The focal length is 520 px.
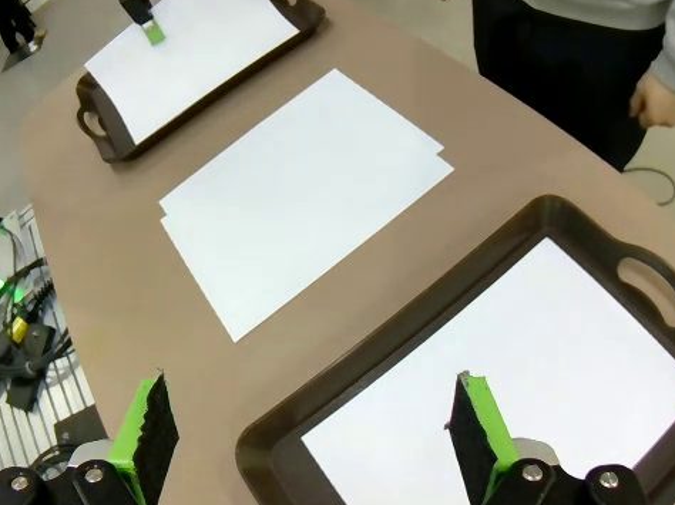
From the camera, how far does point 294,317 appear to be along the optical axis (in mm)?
511

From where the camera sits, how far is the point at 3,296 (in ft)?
2.664

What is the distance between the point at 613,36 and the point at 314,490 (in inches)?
26.44

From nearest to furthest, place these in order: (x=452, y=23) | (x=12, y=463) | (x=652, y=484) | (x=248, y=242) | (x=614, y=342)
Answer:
(x=652, y=484), (x=614, y=342), (x=248, y=242), (x=12, y=463), (x=452, y=23)

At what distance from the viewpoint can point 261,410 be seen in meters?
0.471

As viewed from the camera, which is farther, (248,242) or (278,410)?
(248,242)

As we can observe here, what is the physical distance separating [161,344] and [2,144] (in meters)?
2.809

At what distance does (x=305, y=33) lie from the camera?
0.694 meters

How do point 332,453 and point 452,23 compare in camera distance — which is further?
point 452,23

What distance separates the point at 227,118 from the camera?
68.0 centimetres

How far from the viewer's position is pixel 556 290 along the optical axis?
44.7 cm

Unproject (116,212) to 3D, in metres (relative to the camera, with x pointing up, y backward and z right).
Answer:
(0.053, -0.652, -0.299)

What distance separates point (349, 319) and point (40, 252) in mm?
661

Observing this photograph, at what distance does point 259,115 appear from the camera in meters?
0.665

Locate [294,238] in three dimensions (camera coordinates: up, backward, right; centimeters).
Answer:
(1.5, -55.6, -4.7)

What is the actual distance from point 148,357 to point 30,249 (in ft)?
1.694

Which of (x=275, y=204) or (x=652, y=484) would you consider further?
(x=275, y=204)

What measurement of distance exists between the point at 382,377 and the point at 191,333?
213 mm

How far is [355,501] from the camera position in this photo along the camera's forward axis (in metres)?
0.404

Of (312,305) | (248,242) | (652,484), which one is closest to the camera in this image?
(652,484)

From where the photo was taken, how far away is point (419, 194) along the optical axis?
54.1 cm

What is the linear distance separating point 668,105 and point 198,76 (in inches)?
26.73

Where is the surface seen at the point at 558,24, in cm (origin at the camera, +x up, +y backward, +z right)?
(32.2, -64.1, 32.1)
